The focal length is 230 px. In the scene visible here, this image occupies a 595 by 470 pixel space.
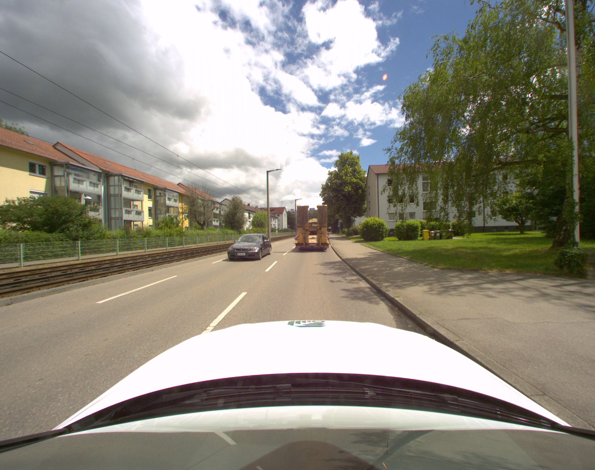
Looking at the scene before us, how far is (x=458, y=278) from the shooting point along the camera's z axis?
6.22 metres

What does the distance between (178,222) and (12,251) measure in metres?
16.8

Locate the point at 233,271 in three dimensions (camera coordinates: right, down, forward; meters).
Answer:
(-2.40, 1.35, 8.83)

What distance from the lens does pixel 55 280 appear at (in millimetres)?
7511

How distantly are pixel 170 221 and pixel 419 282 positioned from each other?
1167 inches

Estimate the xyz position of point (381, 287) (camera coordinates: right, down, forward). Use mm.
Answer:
(2105, 1283, 5666)

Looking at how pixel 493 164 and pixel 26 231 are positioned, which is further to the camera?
pixel 26 231

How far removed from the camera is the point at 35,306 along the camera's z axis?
485cm

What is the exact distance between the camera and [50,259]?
12.5 meters

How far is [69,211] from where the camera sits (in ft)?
50.2

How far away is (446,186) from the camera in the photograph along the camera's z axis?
11.0 meters

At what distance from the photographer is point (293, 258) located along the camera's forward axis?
40.6ft

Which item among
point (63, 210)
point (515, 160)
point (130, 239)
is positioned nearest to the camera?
point (515, 160)

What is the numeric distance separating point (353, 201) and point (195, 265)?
125ft

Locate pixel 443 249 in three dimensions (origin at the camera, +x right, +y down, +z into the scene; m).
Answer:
(7.68, 0.78, 11.85)

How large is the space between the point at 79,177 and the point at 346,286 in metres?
29.9

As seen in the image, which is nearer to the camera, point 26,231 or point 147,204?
point 26,231

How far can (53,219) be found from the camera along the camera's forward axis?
1485 centimetres

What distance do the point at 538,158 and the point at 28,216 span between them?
95.6 feet

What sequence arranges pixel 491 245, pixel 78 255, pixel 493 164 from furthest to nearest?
pixel 78 255 → pixel 491 245 → pixel 493 164

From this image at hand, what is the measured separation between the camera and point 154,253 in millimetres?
17981

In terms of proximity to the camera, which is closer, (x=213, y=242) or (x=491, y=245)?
(x=491, y=245)

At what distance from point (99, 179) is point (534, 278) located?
35.2 m
